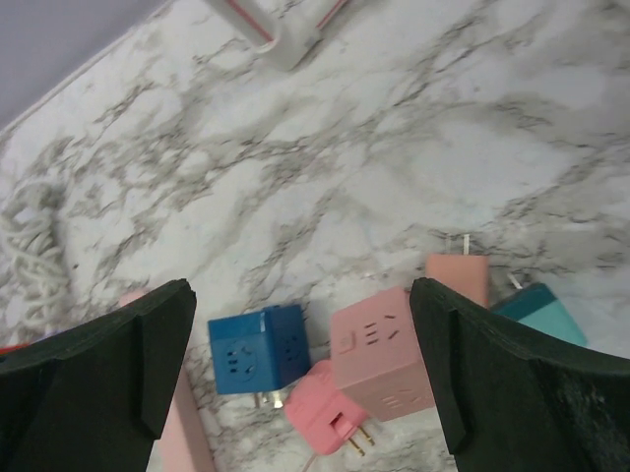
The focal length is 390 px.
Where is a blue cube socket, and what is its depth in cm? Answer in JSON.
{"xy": [259, 348], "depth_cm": 28.5}
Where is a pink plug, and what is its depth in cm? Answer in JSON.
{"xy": [379, 369], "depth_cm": 22.8}
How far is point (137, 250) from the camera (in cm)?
42.6
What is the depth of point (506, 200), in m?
0.277
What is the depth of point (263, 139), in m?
0.366
